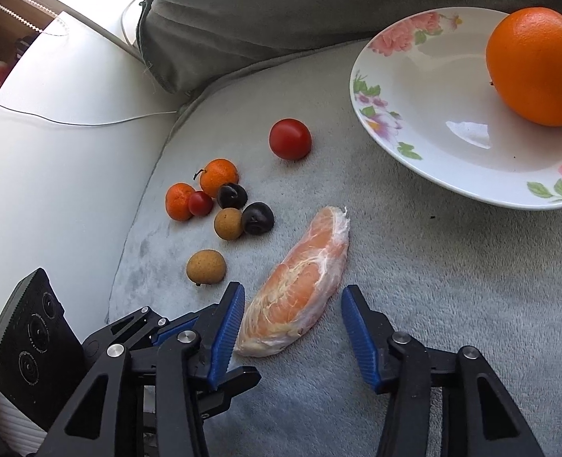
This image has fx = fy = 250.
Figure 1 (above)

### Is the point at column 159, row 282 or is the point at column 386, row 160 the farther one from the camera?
The point at column 159, row 282, by depth.

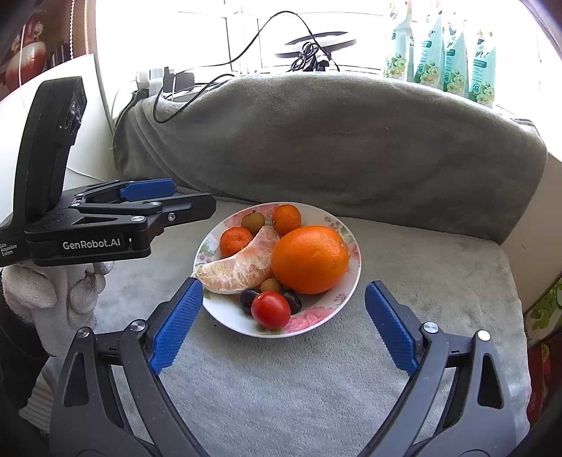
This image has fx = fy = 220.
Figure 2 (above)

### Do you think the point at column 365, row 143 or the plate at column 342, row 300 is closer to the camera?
The plate at column 342, row 300, it seems.

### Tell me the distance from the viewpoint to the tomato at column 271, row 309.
I'd say 157mm.

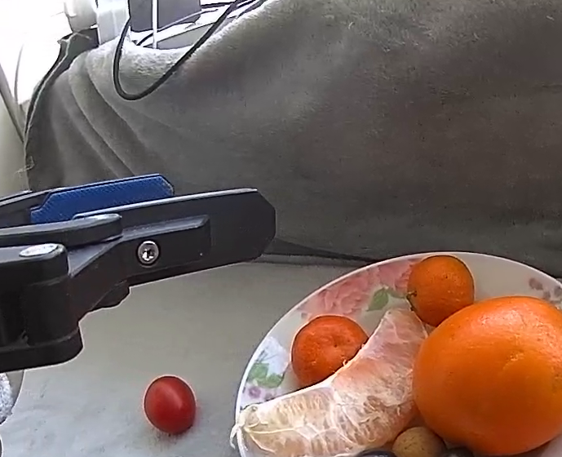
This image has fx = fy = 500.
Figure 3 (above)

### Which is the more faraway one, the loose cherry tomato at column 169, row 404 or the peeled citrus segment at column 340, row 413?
The loose cherry tomato is the farther one.

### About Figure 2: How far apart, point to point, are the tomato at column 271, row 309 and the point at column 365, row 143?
Around 205mm, point to point.

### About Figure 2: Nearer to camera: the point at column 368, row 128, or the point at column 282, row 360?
The point at column 282, row 360 is nearer the lens.

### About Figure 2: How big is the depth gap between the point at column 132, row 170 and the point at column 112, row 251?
Roughly 316mm farther from the camera.

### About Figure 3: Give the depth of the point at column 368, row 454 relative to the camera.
About 178mm.

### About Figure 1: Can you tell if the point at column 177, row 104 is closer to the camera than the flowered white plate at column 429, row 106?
No.

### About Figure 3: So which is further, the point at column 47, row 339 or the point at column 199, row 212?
Looks like the point at column 199, row 212.

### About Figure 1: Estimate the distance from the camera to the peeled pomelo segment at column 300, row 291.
About 110mm from the camera.

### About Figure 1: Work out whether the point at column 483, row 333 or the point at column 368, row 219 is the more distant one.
The point at column 368, row 219 lies farther out.

